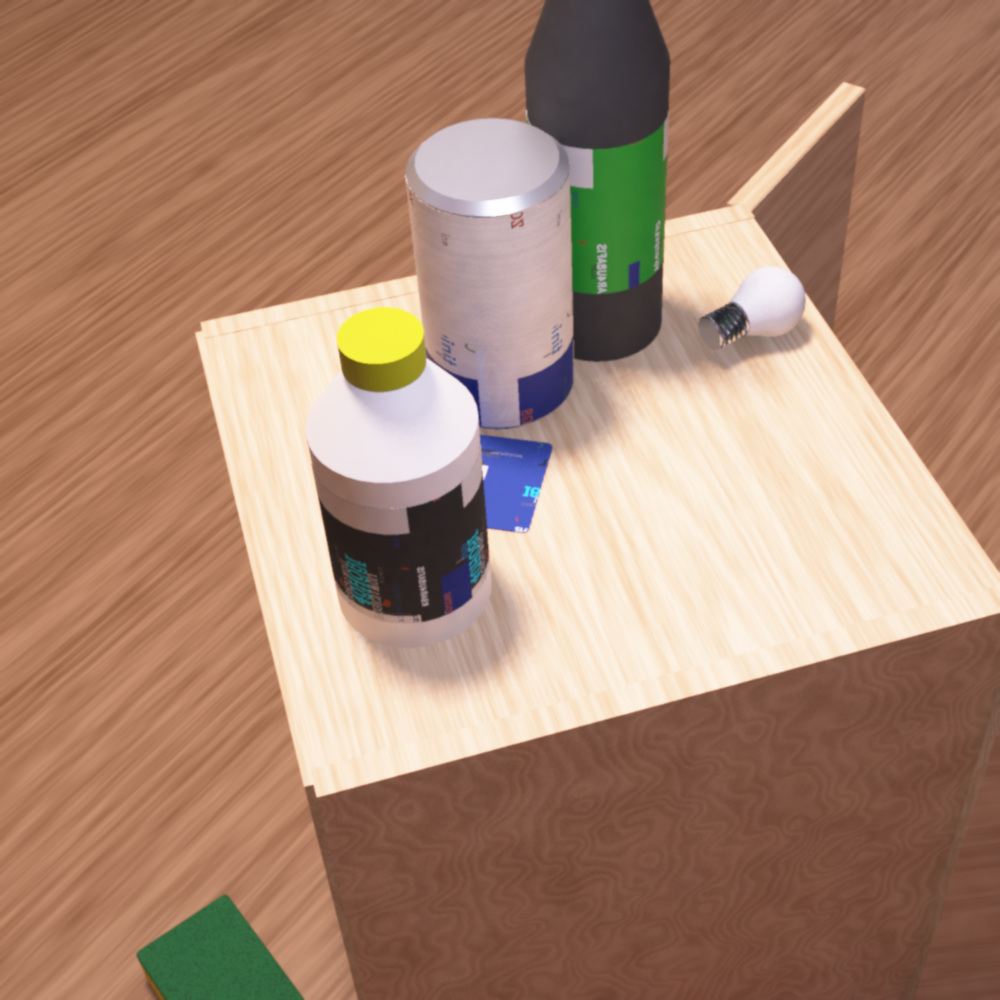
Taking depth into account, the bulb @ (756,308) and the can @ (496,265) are 14 centimeters apart.
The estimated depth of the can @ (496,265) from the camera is 62 centimeters.
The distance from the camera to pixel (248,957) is 103 centimeters.
